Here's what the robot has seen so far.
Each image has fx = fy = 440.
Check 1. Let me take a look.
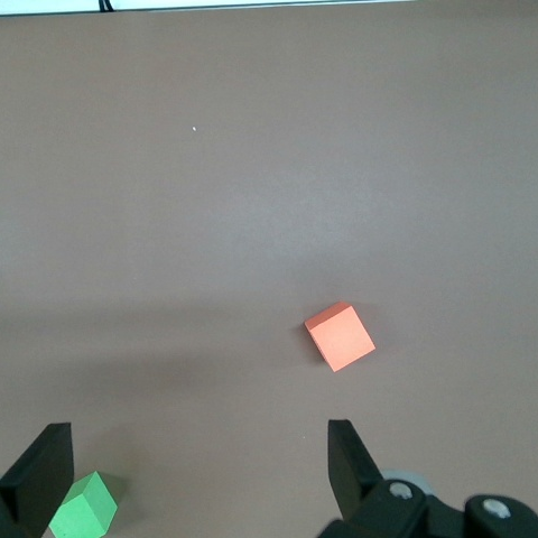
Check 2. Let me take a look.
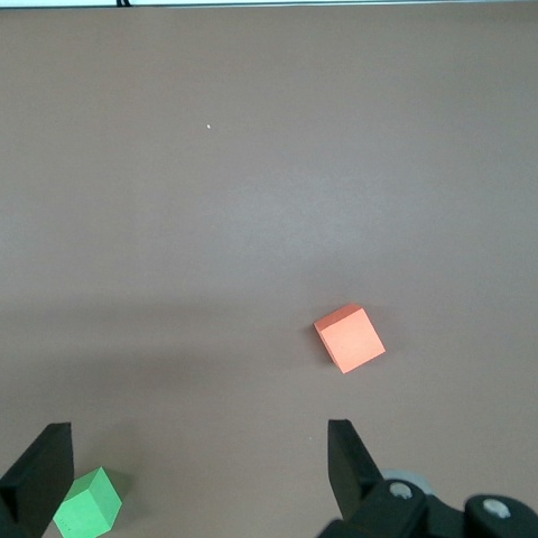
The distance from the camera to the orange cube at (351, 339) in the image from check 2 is 54 cm.
